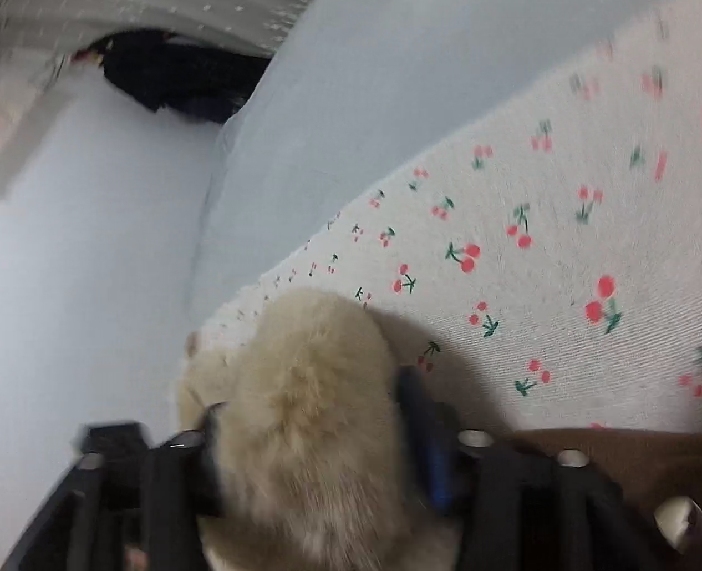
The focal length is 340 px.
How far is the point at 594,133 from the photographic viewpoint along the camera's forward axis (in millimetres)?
83

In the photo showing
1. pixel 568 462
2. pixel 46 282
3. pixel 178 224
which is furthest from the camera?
pixel 178 224

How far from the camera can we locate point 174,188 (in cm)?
170.4

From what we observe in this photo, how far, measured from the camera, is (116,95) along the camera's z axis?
1.60 m

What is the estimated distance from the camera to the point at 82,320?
3.992ft

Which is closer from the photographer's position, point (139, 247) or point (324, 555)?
point (324, 555)

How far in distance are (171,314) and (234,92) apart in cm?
135.9

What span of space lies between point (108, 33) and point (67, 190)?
1126mm

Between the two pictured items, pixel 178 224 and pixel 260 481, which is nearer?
pixel 260 481

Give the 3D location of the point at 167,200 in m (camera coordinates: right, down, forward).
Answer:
(-1.011, -0.478, 1.660)

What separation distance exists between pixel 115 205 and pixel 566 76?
194.7cm

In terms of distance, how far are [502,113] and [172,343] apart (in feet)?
5.40

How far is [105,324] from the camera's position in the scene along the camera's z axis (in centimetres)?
128.3

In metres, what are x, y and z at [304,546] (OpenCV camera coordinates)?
(-0.011, 0.067, 0.068)

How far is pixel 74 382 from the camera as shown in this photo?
1.11 metres

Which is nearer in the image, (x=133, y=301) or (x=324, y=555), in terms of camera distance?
(x=324, y=555)

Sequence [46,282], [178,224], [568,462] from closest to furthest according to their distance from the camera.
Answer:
[568,462] < [46,282] < [178,224]

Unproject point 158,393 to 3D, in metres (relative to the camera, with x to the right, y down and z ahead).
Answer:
(-0.876, 0.496, 1.331)

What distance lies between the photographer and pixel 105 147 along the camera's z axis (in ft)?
4.92

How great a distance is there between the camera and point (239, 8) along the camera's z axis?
4.438ft

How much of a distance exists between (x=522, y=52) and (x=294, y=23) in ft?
6.39

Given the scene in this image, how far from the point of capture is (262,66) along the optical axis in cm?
173.5

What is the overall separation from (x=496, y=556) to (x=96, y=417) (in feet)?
5.45
